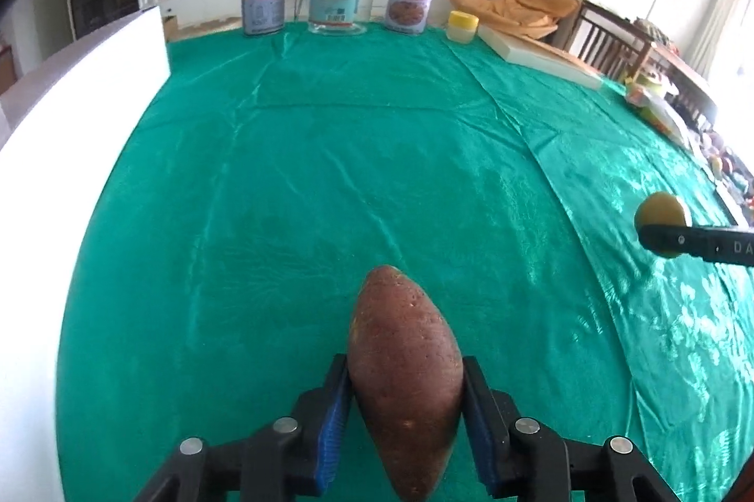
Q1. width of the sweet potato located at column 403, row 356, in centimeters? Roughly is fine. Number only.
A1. 4

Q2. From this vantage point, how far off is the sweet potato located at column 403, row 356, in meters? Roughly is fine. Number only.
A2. 0.10

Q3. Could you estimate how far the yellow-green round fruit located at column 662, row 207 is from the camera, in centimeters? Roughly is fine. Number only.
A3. 18

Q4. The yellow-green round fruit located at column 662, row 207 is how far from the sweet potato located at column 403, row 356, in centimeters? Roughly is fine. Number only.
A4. 22

